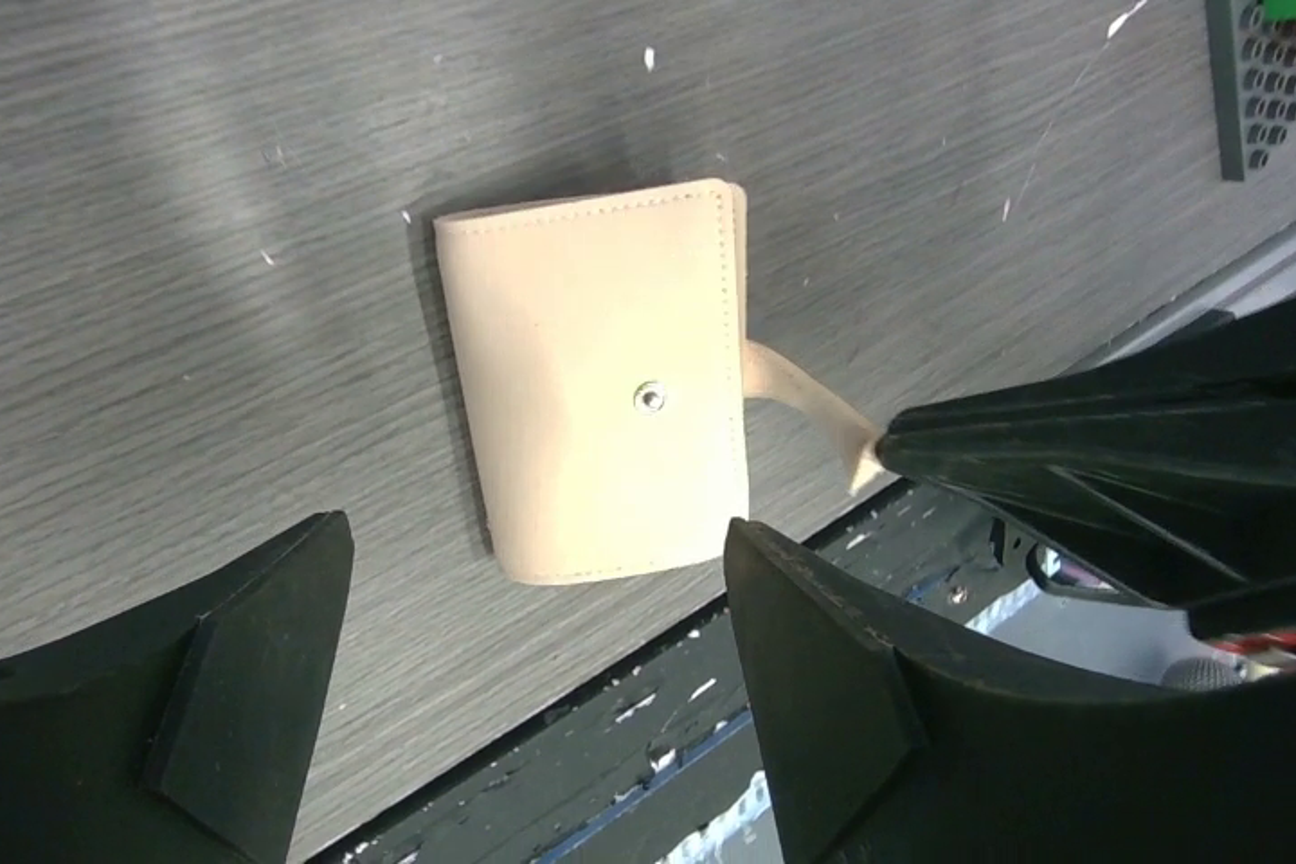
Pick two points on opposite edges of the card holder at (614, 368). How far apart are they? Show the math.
Physical size ≈ 10.2 cm
Edges: (630, 192), (698, 561)
Apparent size = sqrt((698 - 630)^2 + (561 - 192)^2) = 375 px
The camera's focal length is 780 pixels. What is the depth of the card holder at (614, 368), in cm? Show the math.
Depth = focal length * physical size / apparent size = 780 * 10.2 / 375 = 21.2 cm
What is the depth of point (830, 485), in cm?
31.0
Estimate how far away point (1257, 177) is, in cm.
40.9
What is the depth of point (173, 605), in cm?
9.6
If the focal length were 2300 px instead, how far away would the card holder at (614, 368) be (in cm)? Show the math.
Depth = focal length * physical size / apparent size = 2300 * 10.2 / 375 = 62.6 cm
